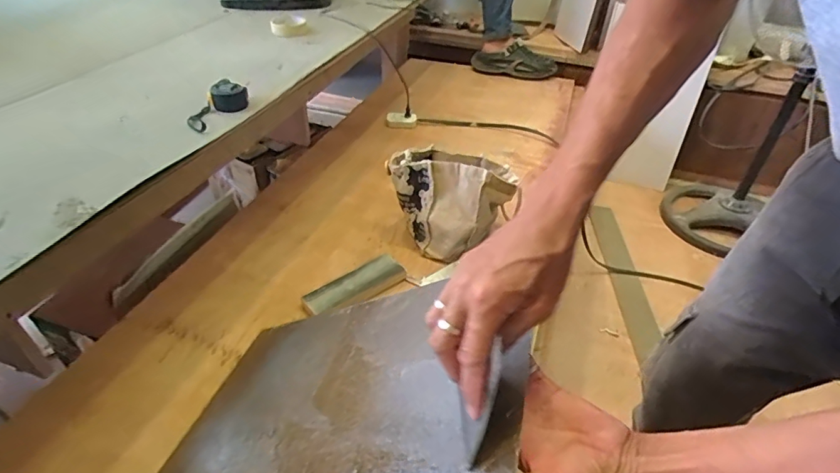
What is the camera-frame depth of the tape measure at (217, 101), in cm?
75.2
